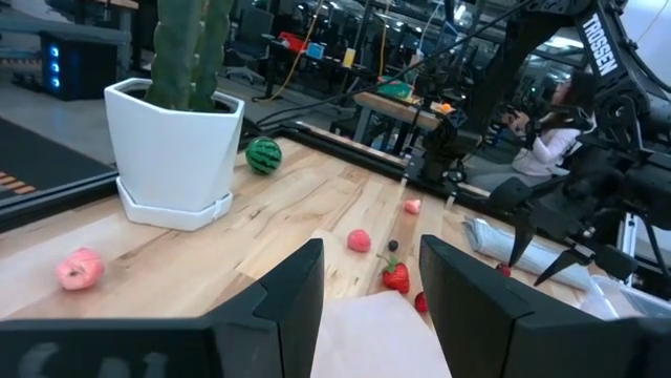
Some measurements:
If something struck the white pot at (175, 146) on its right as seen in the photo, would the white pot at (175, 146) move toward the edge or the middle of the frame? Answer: The edge
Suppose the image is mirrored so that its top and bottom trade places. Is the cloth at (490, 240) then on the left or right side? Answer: Right
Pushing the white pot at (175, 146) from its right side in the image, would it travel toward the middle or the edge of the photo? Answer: The edge
